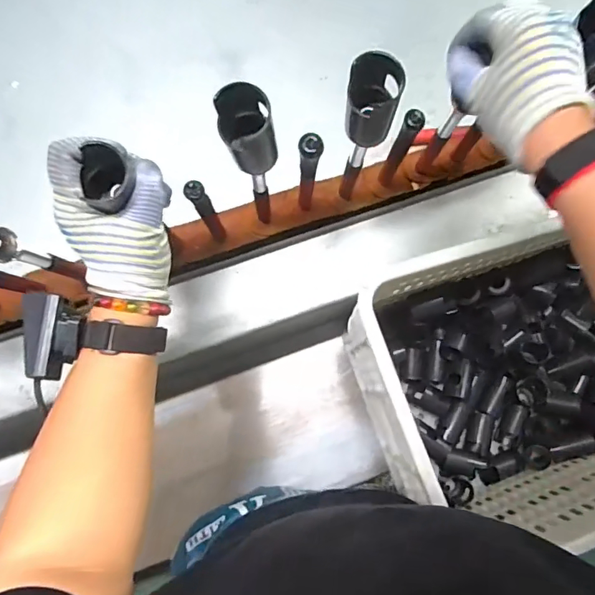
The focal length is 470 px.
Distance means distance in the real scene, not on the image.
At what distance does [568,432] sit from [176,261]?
0.624 metres

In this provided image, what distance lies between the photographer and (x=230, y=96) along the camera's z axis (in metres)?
0.369

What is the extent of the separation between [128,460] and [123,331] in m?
0.105

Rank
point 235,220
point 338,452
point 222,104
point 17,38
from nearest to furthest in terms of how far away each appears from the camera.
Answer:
point 222,104, point 235,220, point 17,38, point 338,452

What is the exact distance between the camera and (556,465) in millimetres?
655

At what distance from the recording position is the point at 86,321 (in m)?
0.405

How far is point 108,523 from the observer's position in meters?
0.346

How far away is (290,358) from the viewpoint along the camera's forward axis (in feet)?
2.525

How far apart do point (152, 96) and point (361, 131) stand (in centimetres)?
39.2

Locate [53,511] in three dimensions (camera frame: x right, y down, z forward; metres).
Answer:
(-0.173, 0.155, 0.338)

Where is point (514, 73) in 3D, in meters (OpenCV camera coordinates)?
(0.154, -0.156, 0.336)

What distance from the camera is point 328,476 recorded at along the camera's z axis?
2.484 feet

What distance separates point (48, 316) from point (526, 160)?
15.33 inches

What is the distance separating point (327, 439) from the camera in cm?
76.7

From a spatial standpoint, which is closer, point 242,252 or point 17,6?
point 242,252

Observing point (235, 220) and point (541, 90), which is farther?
point (235, 220)

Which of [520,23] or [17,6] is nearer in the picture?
[520,23]

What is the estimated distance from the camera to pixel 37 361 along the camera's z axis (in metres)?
0.392

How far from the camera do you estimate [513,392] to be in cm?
70.8

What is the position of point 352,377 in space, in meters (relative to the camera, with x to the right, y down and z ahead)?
(0.095, 0.138, 0.767)

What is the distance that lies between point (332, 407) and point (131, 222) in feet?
1.621

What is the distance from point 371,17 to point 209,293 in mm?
450

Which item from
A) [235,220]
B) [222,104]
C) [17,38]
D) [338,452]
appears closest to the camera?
[222,104]
